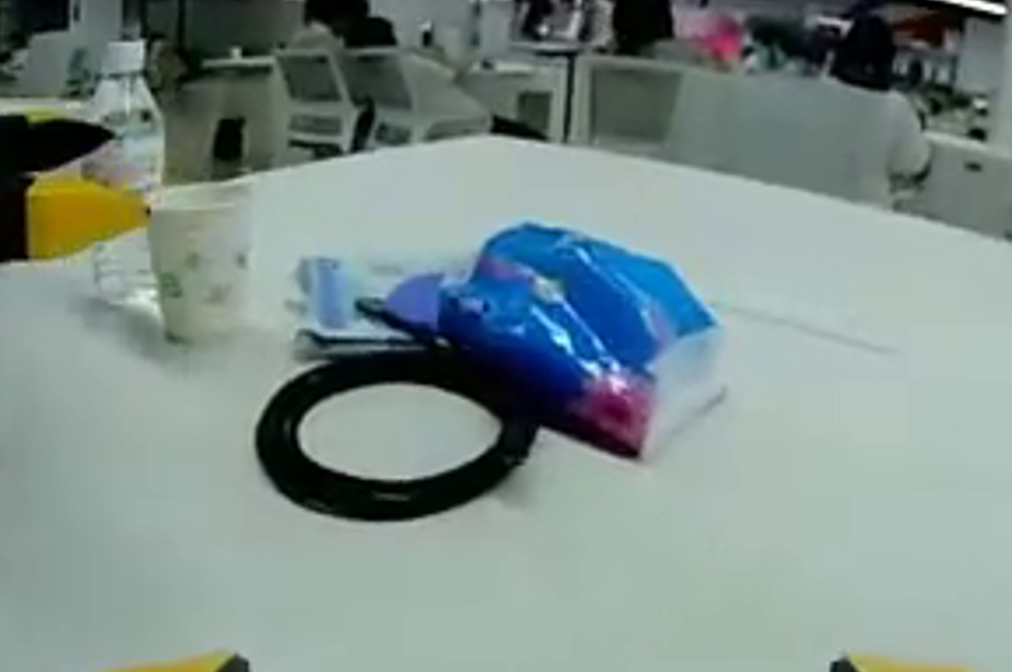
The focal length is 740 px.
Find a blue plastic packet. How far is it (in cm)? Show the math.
Position in the image: (611, 344)
Endpoints: (532, 402), (647, 256)
Span in pixels = sqrt((647 - 532)^2 + (402 - 256)^2) = 186 px
Actual span ≈ 9.3 cm
Distance from the camera = focal length * actual span / span in pixels = 740 * 9.3 / 186 = 37.0 cm
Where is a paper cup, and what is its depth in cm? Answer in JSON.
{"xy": [197, 222], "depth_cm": 38.0}
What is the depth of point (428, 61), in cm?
313.3
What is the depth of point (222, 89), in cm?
492.5
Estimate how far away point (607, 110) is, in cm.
236.1
